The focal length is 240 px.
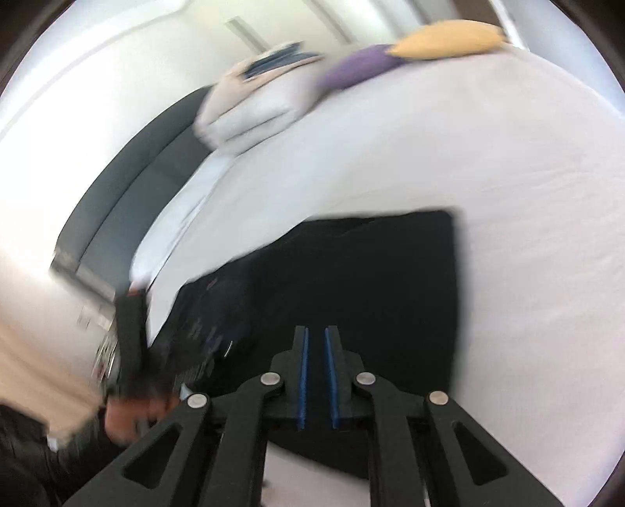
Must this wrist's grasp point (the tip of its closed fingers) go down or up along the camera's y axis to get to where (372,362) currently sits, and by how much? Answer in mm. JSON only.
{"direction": "down", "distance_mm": 36}

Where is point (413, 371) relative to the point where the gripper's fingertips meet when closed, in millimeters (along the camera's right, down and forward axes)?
(70, 37, 24)

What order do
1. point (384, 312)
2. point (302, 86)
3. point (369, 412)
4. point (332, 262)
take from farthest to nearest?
point (302, 86) > point (332, 262) > point (384, 312) > point (369, 412)

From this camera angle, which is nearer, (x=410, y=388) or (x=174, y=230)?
(x=410, y=388)

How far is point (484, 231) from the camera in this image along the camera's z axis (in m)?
0.180

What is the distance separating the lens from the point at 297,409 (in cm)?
6.8

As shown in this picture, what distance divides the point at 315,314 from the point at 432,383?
132mm

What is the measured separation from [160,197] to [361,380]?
1.770 meters

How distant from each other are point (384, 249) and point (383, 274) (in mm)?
28

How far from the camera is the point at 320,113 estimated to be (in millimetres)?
788

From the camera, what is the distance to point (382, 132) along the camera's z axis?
1.339ft

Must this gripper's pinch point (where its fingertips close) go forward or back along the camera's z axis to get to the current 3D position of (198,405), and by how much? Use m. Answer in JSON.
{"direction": "back", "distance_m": 0.068}

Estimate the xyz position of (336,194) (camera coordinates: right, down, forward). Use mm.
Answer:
(35, -122, 375)

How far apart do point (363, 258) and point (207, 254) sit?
519mm

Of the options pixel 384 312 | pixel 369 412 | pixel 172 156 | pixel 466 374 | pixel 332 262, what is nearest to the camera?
pixel 369 412

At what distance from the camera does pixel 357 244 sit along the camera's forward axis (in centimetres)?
25.3

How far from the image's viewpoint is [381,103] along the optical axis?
51.3 cm

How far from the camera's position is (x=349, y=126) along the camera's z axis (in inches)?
20.71

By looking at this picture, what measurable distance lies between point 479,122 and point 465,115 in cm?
4.4

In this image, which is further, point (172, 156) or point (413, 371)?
point (172, 156)

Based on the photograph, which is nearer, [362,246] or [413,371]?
[413,371]

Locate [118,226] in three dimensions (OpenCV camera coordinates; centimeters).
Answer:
(-125.7, -28.0, 115.1)

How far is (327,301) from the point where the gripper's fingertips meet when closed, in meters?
0.110

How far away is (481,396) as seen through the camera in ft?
0.383

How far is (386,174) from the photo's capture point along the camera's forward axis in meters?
0.321

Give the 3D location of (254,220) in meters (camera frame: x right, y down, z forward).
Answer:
(-0.138, -0.114, 0.535)

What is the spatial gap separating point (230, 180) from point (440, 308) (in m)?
1.048
